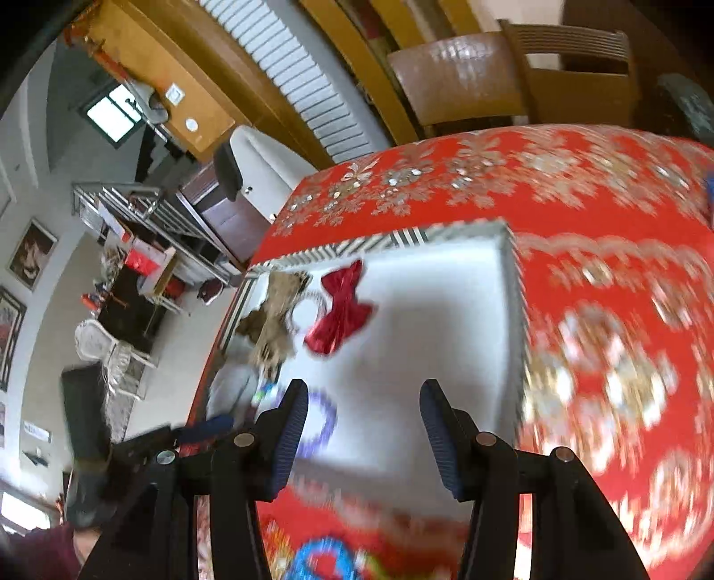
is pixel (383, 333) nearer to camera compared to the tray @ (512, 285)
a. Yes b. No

b.

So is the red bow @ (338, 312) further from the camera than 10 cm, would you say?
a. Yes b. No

a.

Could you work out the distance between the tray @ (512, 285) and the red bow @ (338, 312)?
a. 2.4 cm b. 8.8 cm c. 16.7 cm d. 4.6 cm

c.

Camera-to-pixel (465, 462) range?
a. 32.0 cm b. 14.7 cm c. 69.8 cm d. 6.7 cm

d.

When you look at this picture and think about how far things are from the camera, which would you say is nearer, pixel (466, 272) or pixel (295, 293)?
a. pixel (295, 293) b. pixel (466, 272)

b.

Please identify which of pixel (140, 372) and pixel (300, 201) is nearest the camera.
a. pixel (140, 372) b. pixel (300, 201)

b.

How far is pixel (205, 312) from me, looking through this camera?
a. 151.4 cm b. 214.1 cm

b.

